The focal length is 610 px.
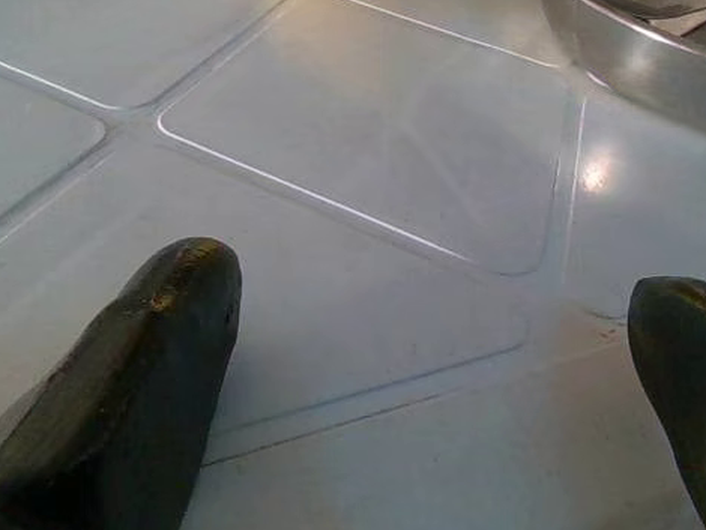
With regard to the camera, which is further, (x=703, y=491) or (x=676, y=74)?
(x=676, y=74)

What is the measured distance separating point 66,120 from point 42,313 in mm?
67

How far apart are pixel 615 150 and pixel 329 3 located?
0.402ft

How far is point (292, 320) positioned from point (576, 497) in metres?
0.06

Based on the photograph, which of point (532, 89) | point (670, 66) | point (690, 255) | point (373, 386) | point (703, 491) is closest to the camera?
point (703, 491)

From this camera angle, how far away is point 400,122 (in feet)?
0.56

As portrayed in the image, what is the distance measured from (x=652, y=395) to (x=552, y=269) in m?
0.04

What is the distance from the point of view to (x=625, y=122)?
18.2 centimetres

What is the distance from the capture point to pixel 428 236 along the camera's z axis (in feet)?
0.45

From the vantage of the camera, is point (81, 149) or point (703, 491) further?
point (81, 149)

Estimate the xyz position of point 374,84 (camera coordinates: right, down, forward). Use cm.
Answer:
(0.7, -5.6, 18.5)

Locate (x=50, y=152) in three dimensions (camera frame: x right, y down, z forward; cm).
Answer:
(-7.3, -2.7, 15.0)

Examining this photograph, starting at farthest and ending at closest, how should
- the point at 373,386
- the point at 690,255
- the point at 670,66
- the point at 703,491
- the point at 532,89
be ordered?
the point at 532,89
the point at 670,66
the point at 690,255
the point at 373,386
the point at 703,491

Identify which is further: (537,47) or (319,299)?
(537,47)

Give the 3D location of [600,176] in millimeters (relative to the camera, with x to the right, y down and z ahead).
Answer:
(67, -24, 160)

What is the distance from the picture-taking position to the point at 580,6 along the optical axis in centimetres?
18.1

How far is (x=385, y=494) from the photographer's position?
94 millimetres

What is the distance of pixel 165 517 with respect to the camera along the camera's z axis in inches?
2.99

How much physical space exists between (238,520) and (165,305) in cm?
3.5

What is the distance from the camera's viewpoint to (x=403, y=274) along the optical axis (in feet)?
0.42

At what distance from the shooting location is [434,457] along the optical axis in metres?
0.10

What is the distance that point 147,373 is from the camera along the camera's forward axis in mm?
68

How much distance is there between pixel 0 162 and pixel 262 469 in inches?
3.98
